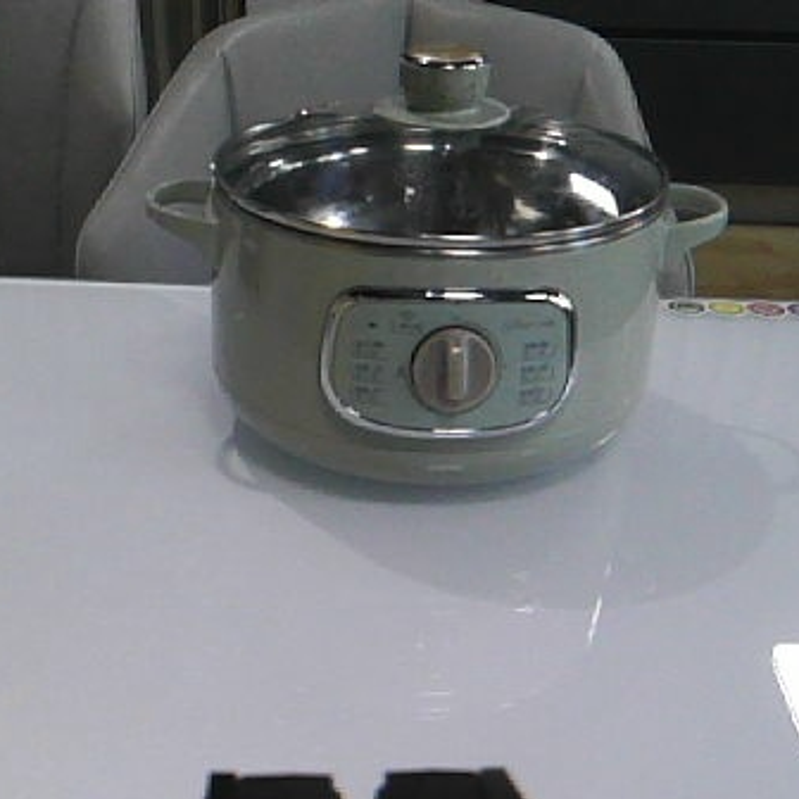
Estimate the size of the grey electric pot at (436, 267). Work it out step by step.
Real size ≈ 25.7 cm
Edges: (215, 162), (641, 394)
Size in the image = √((641 - 215)² + (394 - 162)²) = 485 px
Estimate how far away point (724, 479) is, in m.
0.64
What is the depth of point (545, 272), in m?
0.54
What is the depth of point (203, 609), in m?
0.53
